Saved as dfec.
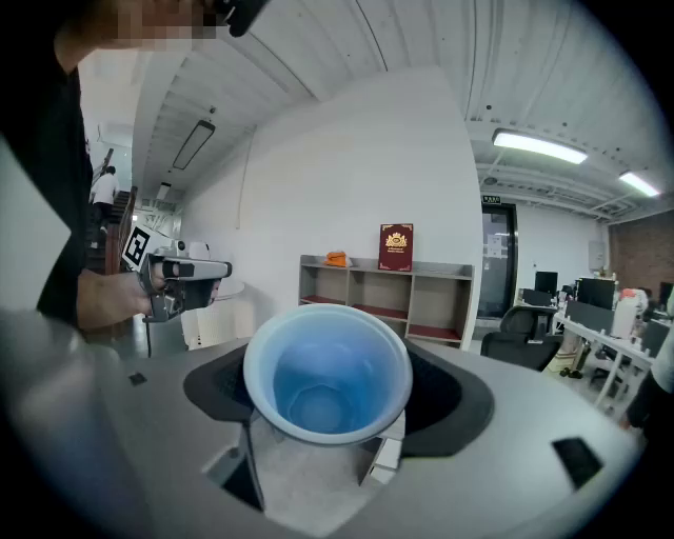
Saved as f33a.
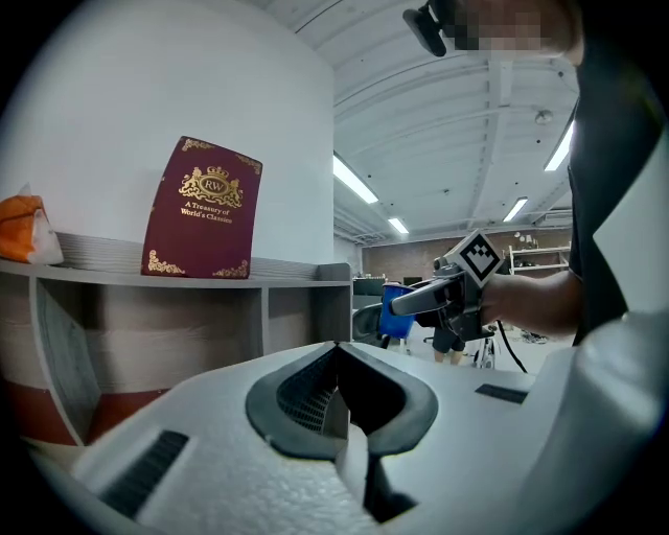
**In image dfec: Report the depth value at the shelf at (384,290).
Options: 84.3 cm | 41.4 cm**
84.3 cm

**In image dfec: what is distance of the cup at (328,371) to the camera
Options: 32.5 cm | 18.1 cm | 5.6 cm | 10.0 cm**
10.0 cm

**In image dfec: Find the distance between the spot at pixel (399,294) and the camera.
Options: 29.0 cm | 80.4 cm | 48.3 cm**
80.4 cm

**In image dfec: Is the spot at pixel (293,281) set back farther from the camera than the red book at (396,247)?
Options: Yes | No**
Yes

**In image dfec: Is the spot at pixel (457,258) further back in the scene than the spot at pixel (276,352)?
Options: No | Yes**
Yes

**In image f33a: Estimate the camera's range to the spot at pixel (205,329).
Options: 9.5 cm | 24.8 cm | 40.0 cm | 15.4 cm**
24.8 cm

